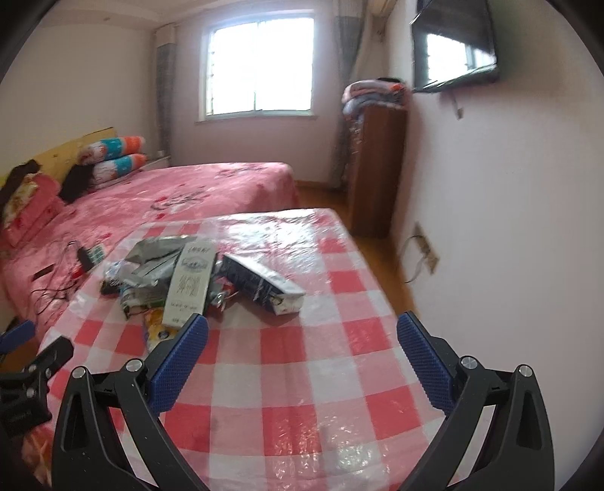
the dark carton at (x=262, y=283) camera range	297 millimetres
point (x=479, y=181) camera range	560 millimetres
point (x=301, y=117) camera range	2301 millimetres
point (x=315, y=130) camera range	2360 millimetres
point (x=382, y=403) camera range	201 millimetres
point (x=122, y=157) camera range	1585 millimetres
